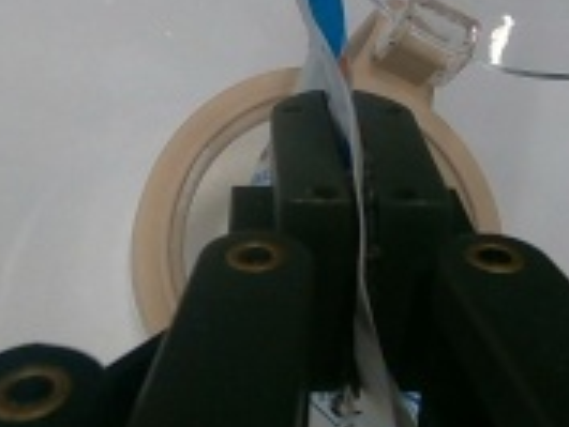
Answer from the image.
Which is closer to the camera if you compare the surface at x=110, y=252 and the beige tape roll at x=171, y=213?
beige tape roll at x=171, y=213
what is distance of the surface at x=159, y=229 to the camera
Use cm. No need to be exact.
14
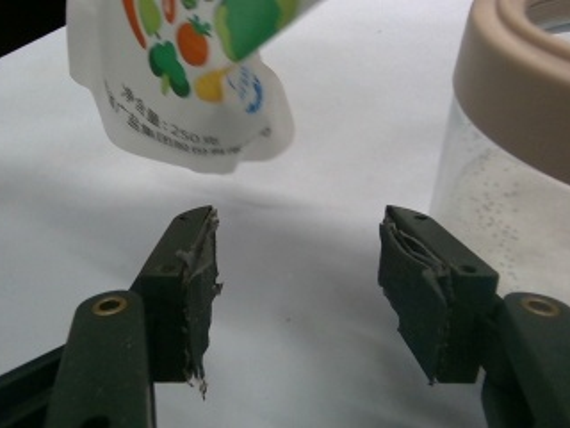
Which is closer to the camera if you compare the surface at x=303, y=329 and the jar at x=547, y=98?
jar at x=547, y=98
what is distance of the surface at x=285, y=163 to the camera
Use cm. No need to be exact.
20
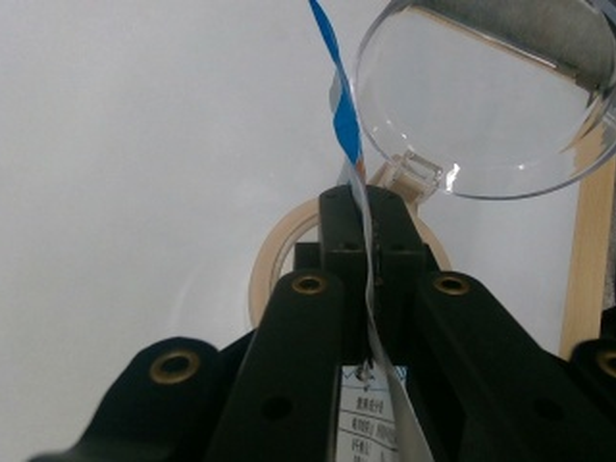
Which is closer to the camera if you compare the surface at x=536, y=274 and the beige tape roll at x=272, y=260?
beige tape roll at x=272, y=260
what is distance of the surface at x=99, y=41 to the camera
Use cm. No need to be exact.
27
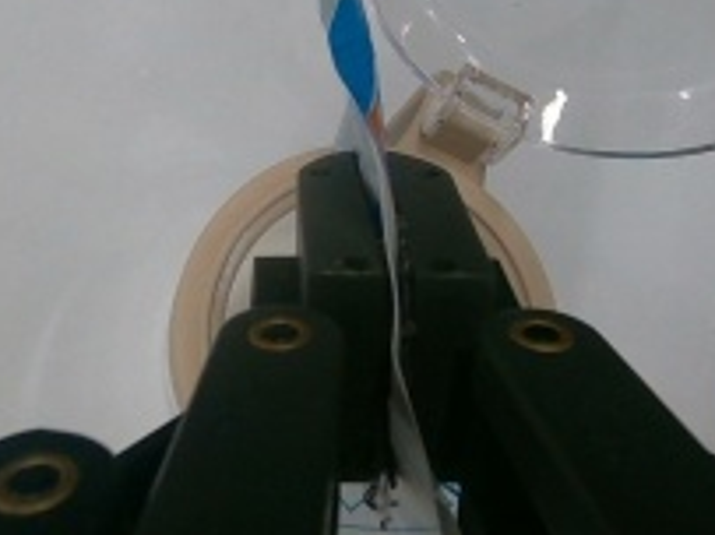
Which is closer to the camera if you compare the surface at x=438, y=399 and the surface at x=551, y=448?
surface at x=551, y=448
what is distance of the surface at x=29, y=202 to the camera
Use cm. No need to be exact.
23
